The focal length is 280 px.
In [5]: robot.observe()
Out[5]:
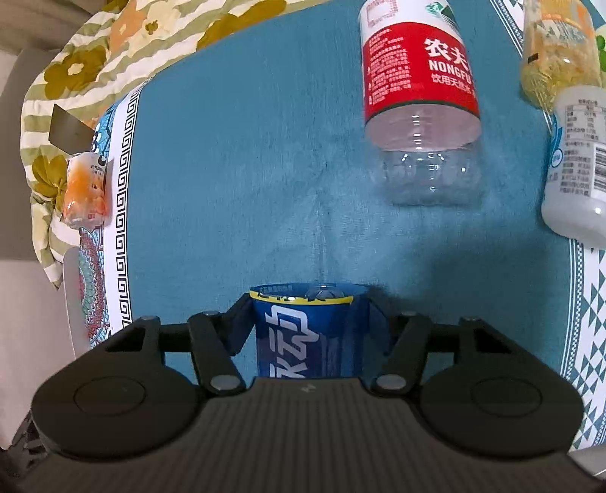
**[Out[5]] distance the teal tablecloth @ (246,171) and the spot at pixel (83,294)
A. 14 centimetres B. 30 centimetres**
B

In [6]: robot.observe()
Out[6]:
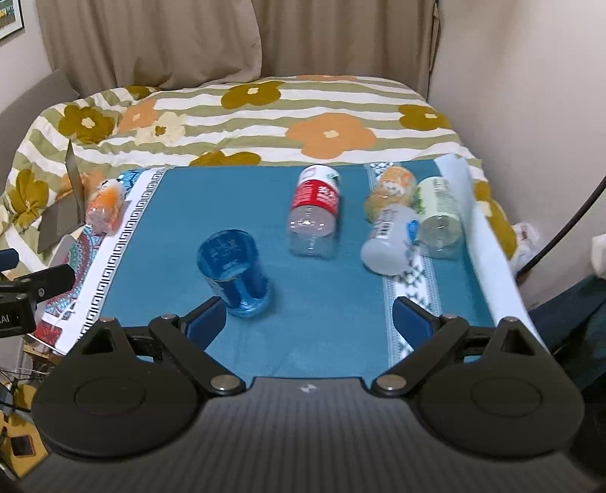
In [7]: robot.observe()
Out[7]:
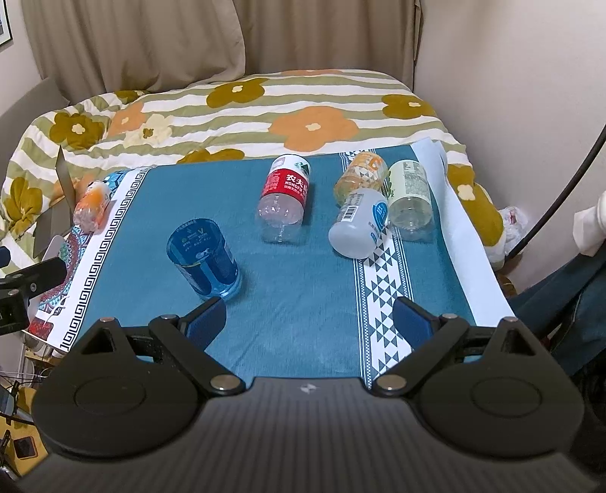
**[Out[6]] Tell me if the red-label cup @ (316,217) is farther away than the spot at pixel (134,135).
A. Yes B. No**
B

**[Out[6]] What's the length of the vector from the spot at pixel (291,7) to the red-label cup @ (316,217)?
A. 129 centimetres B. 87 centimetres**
A

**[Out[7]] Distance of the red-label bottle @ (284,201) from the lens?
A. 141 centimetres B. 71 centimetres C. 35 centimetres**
C

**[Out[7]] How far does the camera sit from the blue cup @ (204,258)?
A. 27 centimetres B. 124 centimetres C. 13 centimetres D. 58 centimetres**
A

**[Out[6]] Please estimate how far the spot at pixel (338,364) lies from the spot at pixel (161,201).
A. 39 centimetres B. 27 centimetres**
A

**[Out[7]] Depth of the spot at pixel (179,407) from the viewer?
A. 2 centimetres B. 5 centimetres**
B

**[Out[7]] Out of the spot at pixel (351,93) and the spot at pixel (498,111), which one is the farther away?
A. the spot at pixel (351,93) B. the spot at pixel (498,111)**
A

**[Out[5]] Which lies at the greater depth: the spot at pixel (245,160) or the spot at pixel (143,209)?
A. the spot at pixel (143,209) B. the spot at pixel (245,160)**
A

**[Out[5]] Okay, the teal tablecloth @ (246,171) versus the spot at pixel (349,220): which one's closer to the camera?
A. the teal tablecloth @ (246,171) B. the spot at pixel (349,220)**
B

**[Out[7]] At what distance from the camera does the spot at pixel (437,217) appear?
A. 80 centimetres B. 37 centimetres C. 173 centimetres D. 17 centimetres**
B

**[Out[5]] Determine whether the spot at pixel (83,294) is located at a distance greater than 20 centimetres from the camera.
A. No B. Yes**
B

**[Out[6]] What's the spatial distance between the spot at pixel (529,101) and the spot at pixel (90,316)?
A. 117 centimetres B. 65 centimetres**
A

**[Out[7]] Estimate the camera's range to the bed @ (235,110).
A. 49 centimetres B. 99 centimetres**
B

